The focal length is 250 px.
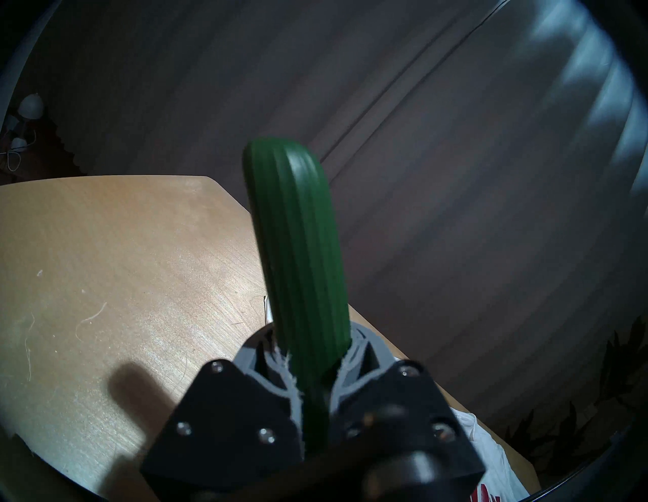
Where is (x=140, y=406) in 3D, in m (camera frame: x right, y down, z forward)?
(-0.107, 0.094, 0.125)

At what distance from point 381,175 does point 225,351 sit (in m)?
0.91

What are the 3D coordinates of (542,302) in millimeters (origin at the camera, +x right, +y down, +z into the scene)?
(1000, 241, 950)

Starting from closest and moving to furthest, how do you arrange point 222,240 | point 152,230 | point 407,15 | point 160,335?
point 160,335 < point 152,230 < point 222,240 < point 407,15

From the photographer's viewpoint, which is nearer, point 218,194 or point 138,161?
point 218,194

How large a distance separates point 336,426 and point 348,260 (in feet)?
3.34

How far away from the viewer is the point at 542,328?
97.0 centimetres

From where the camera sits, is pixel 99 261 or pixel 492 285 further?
pixel 492 285

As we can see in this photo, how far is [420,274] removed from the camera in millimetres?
1041

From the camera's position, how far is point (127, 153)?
40.92 inches

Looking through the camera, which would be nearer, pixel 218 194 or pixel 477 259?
pixel 218 194

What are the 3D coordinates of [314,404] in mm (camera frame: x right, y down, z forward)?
(-2, 59, 88)

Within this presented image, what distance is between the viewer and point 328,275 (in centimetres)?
8.7

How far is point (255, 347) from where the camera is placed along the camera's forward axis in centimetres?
9.5

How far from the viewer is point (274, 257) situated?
0.08m

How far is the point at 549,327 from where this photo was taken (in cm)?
96.2

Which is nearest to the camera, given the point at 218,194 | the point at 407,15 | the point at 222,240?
the point at 222,240

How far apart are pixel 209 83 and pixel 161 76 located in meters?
0.26

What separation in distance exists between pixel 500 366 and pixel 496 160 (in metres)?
0.95

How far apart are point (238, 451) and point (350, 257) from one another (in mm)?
1028

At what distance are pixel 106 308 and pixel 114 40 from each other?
158.0 cm

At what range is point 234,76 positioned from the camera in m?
0.90

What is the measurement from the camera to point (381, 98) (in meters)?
0.87
